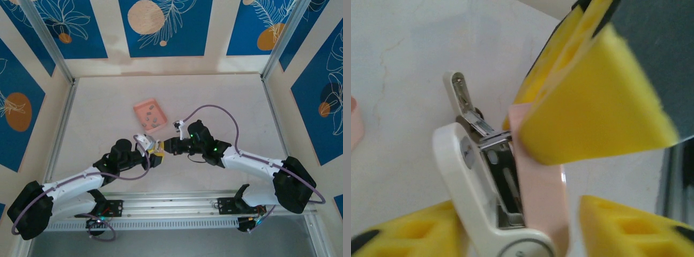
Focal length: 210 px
**I need to line up with the small white-and-pink stapler at <466, 176>. How far sideways?**
About 0.019 m left, I think.

**vertical offset, wrist-cam image, gripper line to the small white-and-pink stapler at <466, 176>**
A correction of 0.031 m up.

